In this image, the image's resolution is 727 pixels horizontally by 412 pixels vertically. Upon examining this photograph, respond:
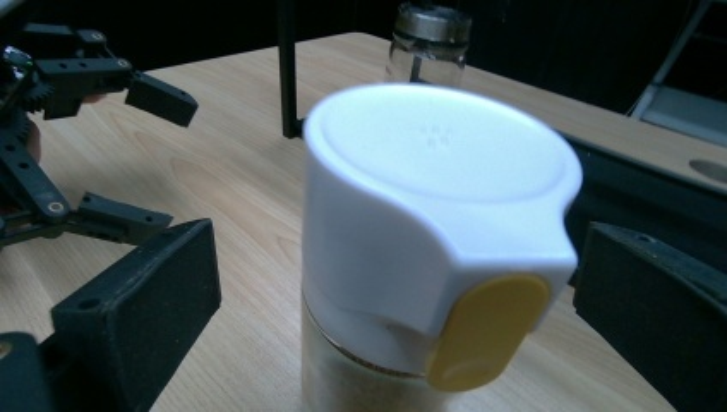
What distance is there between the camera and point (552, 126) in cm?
40.1

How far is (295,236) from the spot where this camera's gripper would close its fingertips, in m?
0.122

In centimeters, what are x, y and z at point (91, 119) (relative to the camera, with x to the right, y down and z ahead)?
(-22.9, -7.4, 31.2)

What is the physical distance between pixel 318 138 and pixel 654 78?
204.8 centimetres

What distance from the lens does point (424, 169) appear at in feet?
0.204

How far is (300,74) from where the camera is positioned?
0.449m

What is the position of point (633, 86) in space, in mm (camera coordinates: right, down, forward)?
(1304, -578, 1787)

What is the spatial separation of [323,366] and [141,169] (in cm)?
23.3

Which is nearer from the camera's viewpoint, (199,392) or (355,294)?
(355,294)

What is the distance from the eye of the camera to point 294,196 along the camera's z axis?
0.834 feet

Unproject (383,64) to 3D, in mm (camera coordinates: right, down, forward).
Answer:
(27, -196, 516)

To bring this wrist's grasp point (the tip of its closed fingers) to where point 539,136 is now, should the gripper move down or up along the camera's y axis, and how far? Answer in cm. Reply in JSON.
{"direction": "up", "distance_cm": 2.1}

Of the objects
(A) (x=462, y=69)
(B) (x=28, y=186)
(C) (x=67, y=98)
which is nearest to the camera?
(B) (x=28, y=186)

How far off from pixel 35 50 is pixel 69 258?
10.6 centimetres

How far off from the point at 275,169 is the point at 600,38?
7.019 ft

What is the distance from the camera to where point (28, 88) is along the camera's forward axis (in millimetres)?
169

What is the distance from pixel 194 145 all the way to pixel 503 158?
0.283m

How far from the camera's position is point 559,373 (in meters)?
0.169

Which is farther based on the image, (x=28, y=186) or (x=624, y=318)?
(x=28, y=186)

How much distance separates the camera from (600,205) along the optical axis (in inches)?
10.44

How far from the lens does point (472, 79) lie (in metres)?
0.497

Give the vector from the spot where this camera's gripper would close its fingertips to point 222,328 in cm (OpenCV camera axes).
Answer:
(-7.4, 4.9, 5.8)

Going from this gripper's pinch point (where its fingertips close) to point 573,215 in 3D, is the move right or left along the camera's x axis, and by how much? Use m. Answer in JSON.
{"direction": "right", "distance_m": 0.133}

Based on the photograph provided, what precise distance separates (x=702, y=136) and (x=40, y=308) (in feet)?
6.863

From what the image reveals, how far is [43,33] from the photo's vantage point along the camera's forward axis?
0.185m

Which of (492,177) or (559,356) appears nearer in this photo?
(492,177)

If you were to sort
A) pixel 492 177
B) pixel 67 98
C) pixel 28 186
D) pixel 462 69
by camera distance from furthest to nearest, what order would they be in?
pixel 462 69 > pixel 67 98 > pixel 28 186 > pixel 492 177
